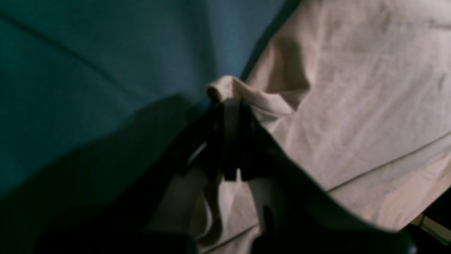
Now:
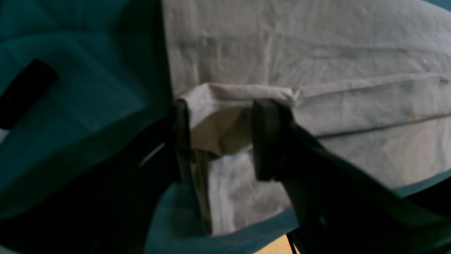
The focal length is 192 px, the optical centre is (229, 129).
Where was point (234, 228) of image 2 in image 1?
out of view
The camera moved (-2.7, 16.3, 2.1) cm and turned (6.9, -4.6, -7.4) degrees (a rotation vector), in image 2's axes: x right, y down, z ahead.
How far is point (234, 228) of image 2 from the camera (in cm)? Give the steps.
In image 1: out of view, so can't triangulate
Depth by eye ≈ 15.8 cm
